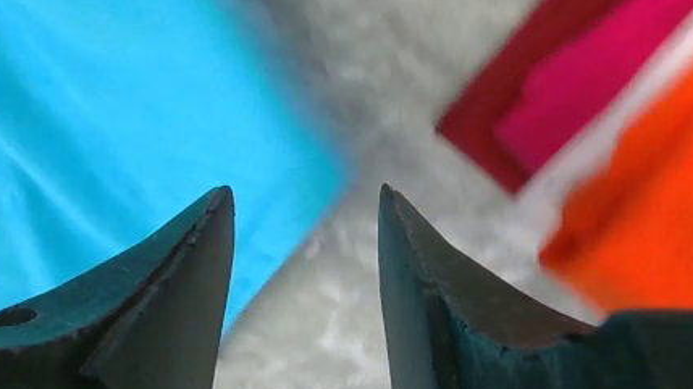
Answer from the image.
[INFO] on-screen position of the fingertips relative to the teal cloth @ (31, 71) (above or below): below
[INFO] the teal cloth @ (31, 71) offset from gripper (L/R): left 11.9 centimeters
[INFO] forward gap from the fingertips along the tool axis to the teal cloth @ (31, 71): 10.5 centimeters
